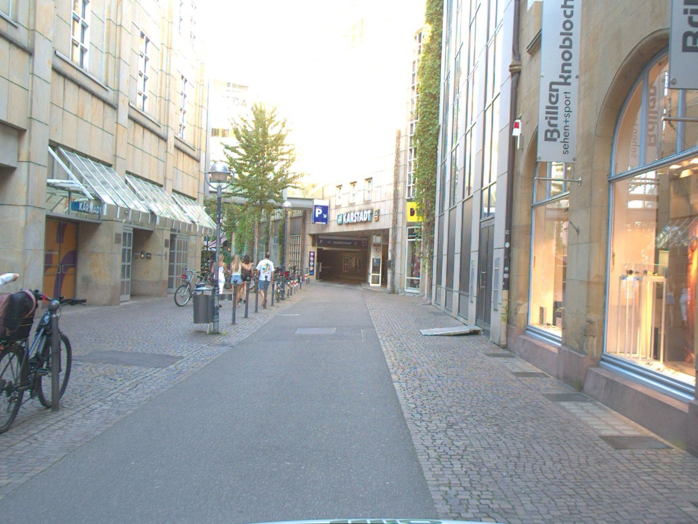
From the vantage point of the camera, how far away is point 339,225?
44.2 m

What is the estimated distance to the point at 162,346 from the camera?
1251 centimetres

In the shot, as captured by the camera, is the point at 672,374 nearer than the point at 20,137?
Yes

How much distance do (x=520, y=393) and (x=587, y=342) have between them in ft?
3.98

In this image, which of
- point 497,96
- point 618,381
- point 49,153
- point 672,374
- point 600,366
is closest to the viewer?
point 672,374

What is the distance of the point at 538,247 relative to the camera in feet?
41.2

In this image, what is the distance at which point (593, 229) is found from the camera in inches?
345

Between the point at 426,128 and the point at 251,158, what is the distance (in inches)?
394

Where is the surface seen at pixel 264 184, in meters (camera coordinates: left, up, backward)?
(4.06, 3.55, -33.69)

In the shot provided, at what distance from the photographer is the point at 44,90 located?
15471 millimetres

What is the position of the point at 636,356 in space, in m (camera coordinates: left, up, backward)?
(-3.28, -1.02, -8.04)

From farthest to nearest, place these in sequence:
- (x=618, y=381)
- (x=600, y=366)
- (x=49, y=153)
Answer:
(x=49, y=153) → (x=600, y=366) → (x=618, y=381)

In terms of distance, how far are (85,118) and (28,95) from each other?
3127 mm

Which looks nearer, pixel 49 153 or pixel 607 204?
pixel 607 204

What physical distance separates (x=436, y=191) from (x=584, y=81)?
57.0ft

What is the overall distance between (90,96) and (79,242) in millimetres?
4202

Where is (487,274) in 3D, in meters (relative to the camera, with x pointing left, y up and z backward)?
(-2.98, -0.25, -15.10)

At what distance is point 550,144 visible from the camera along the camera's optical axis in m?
9.12

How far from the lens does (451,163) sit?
73.1ft

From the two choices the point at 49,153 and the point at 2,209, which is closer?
the point at 2,209

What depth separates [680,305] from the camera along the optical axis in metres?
7.45

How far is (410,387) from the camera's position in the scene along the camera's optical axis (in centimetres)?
866

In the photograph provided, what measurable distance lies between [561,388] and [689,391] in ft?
8.05
